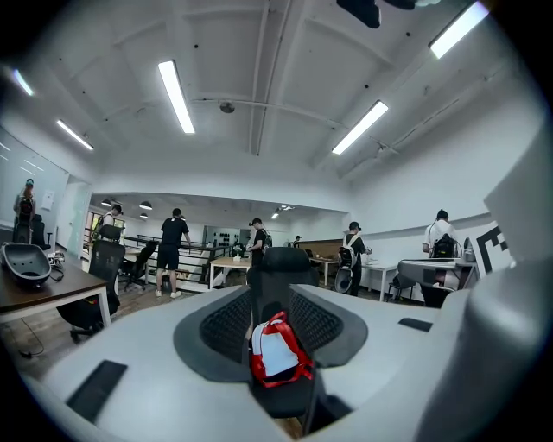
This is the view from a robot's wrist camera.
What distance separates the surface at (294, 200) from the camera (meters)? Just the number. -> 3.1
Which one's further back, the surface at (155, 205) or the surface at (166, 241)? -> surface at (155, 205)
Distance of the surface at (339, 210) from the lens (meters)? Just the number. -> 3.3
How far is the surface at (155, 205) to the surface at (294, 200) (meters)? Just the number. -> 6.3
